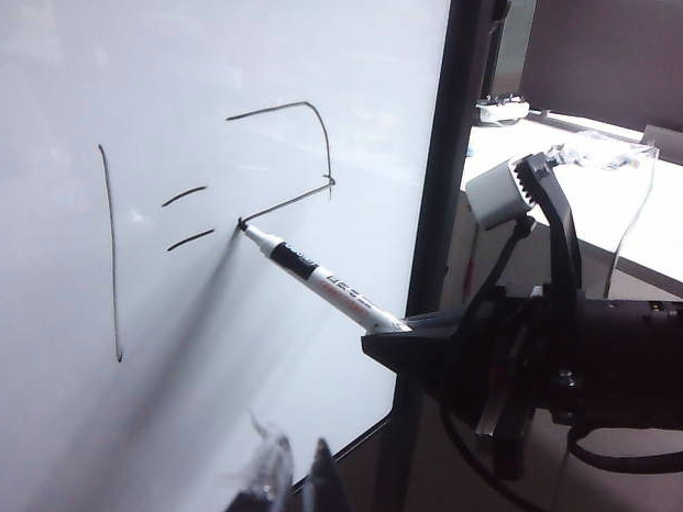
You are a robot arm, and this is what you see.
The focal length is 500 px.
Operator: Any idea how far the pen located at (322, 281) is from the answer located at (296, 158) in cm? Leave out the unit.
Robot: 8.7
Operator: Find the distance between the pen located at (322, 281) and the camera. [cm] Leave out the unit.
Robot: 29.8
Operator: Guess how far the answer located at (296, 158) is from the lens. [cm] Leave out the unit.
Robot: 32.8
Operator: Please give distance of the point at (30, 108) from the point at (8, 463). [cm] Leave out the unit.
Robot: 18.9
